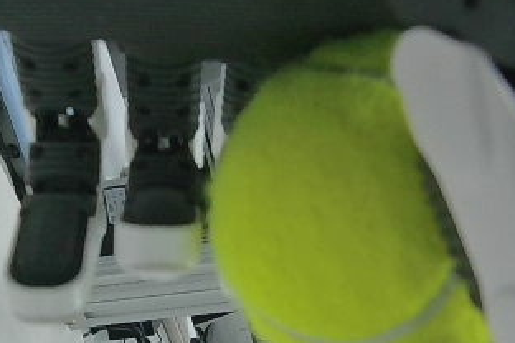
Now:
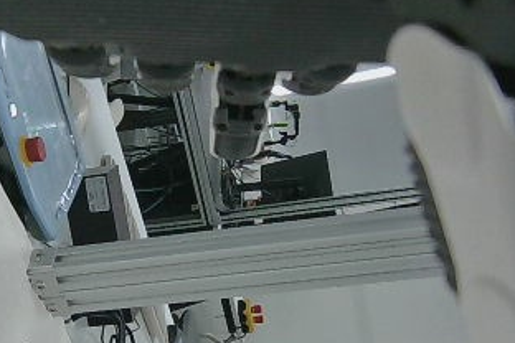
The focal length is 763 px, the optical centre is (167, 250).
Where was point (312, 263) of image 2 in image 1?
hidden
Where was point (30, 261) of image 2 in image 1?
hidden
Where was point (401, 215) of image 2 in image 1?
hidden
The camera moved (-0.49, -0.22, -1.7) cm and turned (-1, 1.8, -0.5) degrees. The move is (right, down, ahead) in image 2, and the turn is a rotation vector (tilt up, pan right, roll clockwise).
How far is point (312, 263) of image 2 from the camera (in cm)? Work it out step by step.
Same point in image 1: hidden, so can't triangulate
Depth by eye ≈ 65.1 cm
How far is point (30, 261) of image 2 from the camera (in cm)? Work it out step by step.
Same point in image 1: hidden, so can't triangulate
Depth by eye ≈ 69.9 cm
